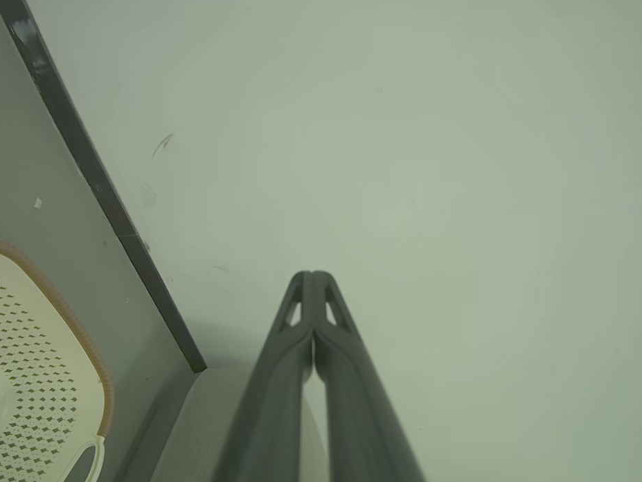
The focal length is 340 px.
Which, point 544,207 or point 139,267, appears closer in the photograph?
point 544,207

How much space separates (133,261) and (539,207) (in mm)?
646

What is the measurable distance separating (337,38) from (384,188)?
196 mm

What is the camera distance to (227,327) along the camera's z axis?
2.138 feet

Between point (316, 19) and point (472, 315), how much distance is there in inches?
18.84

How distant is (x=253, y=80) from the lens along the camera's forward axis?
429mm

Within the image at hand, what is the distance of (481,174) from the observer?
0.444m

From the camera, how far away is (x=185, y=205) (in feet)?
1.739

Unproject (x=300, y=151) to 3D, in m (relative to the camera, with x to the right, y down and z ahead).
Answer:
(-0.028, -0.122, 0.463)

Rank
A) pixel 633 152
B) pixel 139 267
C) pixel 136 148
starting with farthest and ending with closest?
1. pixel 139 267
2. pixel 136 148
3. pixel 633 152

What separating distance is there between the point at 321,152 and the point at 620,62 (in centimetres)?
36.3

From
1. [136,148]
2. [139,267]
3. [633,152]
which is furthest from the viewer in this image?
[139,267]

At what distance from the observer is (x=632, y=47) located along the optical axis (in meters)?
0.362

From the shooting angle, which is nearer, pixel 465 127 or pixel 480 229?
pixel 465 127

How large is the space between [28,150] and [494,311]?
0.704 meters

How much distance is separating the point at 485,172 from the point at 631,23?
21.6cm

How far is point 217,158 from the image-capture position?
484 millimetres

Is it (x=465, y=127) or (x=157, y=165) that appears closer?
(x=465, y=127)

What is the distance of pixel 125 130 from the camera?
48.5 cm

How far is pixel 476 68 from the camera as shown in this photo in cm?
39.3

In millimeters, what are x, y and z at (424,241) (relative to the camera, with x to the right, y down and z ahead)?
(151, 0, 502)

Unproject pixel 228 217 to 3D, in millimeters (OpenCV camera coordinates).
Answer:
(-144, -37, 528)

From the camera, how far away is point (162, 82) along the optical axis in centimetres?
44.5
